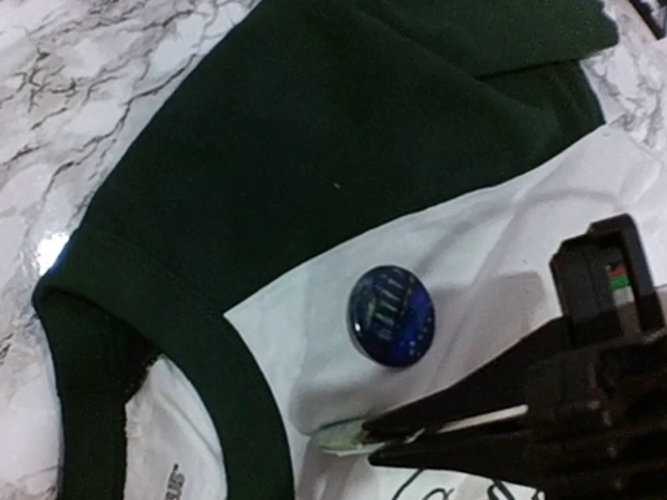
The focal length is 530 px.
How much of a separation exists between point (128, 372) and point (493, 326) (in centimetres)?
16.2

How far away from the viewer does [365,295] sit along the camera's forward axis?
217 mm

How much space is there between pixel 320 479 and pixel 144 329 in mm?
88

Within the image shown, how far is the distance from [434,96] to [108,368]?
188mm

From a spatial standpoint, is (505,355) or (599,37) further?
(599,37)

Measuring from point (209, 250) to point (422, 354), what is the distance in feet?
0.332

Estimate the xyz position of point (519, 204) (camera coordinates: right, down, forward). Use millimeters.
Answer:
(97, -24, 264)

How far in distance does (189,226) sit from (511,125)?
17.5 centimetres

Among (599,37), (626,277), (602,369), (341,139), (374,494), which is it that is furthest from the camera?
(599,37)

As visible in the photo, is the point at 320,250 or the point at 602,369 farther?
the point at 320,250

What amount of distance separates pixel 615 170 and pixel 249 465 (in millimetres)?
254

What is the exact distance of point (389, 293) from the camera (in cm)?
22.2

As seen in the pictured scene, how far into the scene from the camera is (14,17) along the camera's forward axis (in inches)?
6.68

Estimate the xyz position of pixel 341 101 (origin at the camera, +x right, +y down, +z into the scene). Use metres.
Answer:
(0.004, -0.065, 0.225)

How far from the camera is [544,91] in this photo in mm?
283

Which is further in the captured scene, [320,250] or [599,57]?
[599,57]

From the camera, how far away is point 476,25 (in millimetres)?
270

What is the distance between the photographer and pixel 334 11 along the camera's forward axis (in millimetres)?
227

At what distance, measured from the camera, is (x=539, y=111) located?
27.5 cm

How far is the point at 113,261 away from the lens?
17.4cm

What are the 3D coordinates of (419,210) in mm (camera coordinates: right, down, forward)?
(39, -18, 236)

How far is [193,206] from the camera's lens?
7.53 inches

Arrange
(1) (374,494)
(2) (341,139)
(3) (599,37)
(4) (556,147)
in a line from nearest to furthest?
(1) (374,494)
(2) (341,139)
(4) (556,147)
(3) (599,37)
